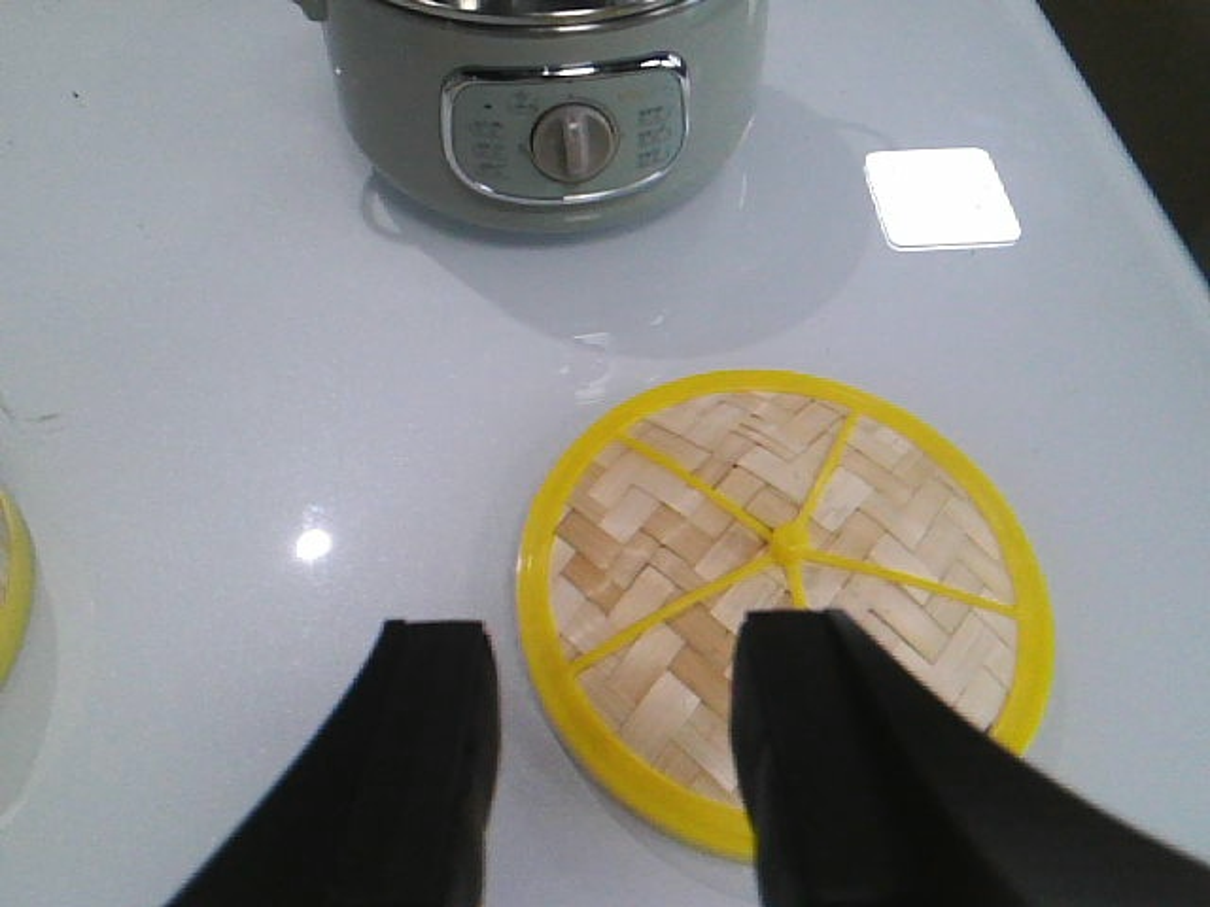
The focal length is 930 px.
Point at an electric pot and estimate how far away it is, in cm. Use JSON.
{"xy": [518, 114], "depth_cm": 43.9}
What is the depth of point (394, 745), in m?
0.086
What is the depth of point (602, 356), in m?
0.488
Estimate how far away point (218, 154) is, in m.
0.576
